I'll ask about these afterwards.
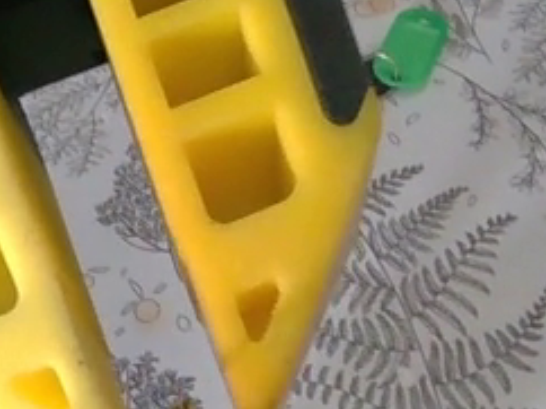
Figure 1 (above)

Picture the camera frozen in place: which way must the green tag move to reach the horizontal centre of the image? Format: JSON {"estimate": "left"}
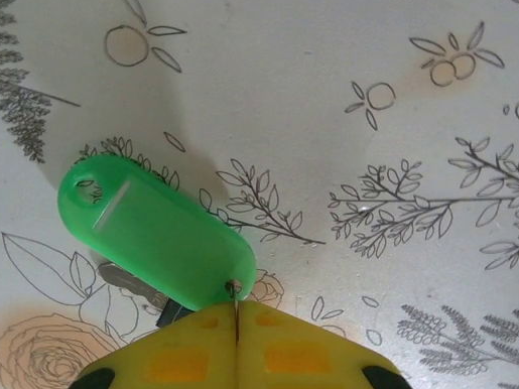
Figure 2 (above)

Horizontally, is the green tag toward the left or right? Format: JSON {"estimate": "left"}
